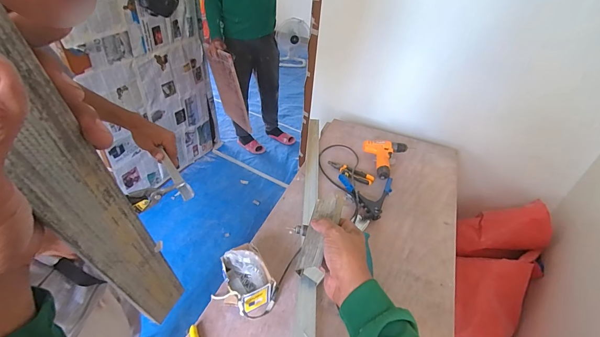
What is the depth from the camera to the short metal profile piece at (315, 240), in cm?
50.5
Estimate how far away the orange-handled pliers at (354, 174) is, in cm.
126.5
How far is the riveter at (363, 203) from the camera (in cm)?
116.0
